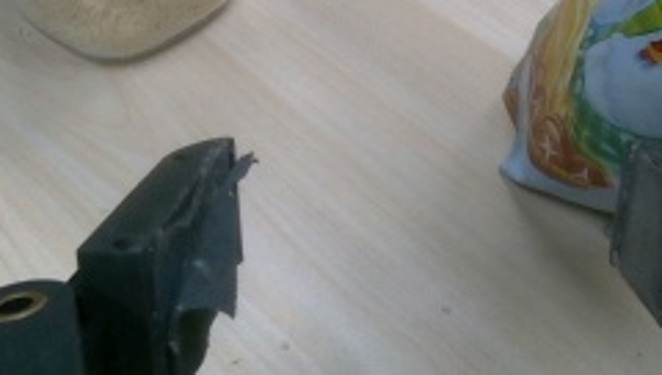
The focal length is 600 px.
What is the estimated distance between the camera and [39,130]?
0.649 ft

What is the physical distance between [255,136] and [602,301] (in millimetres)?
119

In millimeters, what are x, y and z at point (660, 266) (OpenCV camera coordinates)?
(49, 12, 86)

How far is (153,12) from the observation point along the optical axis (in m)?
0.207

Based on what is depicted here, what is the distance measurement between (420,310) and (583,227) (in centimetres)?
6.1

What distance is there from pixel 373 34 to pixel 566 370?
13.8 centimetres

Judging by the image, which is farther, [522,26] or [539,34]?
[522,26]

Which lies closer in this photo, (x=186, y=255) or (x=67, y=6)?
(x=186, y=255)

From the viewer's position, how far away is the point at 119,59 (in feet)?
0.711

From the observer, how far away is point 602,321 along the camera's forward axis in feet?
0.557

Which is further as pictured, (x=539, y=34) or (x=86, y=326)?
(x=539, y=34)

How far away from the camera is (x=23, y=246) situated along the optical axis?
17.5cm

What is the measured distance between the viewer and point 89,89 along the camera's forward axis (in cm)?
20.8

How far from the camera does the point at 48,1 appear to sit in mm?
202

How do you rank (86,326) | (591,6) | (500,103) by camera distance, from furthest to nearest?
(500,103) → (591,6) → (86,326)

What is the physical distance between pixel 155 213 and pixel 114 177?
12.2 centimetres

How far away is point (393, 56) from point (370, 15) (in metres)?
0.024

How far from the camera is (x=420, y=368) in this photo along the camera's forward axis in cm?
16.1

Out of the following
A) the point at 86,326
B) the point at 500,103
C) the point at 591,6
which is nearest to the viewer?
the point at 86,326

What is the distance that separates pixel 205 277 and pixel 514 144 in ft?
0.454

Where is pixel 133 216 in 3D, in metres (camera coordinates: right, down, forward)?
(-0.024, 0.003, 0.076)

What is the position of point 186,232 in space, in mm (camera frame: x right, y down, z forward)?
(-18, 6, 78)

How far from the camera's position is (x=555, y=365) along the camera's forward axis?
16.2 centimetres
